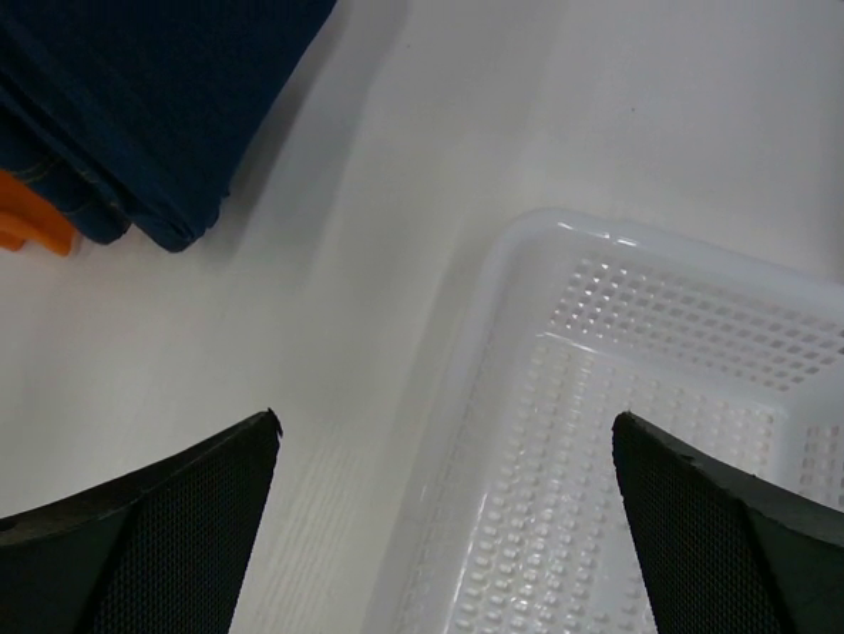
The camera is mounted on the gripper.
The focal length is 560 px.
Question: With the gripper camera fixed, should the orange garment located at (30, 217) be shifted right or left to centre it horizontally?
Answer: Right.

Question: Determine if the orange garment located at (30, 217) sits right or left of the white basket located at (776, 369) in the picture.
Answer: Left.

Question: To get to the white basket located at (776, 369), does the orange garment located at (30, 217) need to travel up or down in the frame?
Answer: Down.

Question: Would the fingertips end up beyond the orange garment located at (30, 217) if the gripper moved forward exactly 30 cm?
Answer: Yes.

Question: Can you tell me whether moving the gripper 10 cm forward would leave its fingertips short of the white basket located at (776, 369)?
Answer: Yes.

